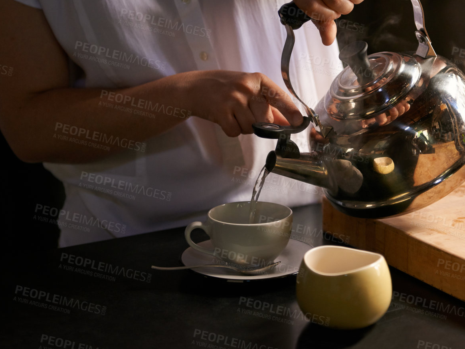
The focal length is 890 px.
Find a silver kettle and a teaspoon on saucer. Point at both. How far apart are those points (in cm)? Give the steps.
Silver kettle: pixel (384, 126), depth ~ 97.8 cm
Teaspoon on saucer: pixel (233, 267), depth ~ 100.3 cm
Gap across the image ~ 23.2 cm
Depth gap = 100.3 - 97.8 = 2.5 cm
Total distance = sqrt(gap across the image**2 + depth gap**2) = sqrt(23.2**2 + 2.5**2) = 23.3 cm
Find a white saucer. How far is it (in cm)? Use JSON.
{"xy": [232, 275], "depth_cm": 98.9}
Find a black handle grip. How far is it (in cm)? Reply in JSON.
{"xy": [300, 16], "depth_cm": 101.5}
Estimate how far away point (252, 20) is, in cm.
127.9
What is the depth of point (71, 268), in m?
1.04
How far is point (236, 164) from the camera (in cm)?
129.6
